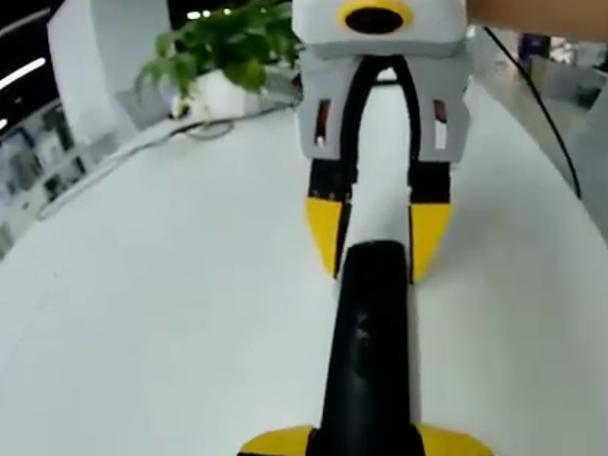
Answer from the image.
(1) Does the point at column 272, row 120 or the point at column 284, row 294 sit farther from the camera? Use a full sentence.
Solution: Ranking the point at column 272, row 120 and the point at column 284, row 294 by depth, the farther comes out as the point at column 272, row 120.
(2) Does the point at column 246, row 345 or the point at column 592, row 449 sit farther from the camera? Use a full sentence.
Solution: Ranking the point at column 246, row 345 and the point at column 592, row 449 by depth, the farther comes out as the point at column 246, row 345.
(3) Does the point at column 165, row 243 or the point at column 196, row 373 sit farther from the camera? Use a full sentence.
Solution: Ranking the point at column 165, row 243 and the point at column 196, row 373 by depth, the farther comes out as the point at column 165, row 243.
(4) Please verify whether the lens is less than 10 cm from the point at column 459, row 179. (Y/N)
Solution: N.
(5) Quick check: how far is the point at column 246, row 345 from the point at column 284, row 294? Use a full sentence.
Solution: The actual distance between the point at column 246, row 345 and the point at column 284, row 294 is close to 4.3 cm.
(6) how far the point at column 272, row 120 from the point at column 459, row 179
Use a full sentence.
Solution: The 3D distance between the point at column 272, row 120 and the point at column 459, row 179 comes to 42.3 cm.
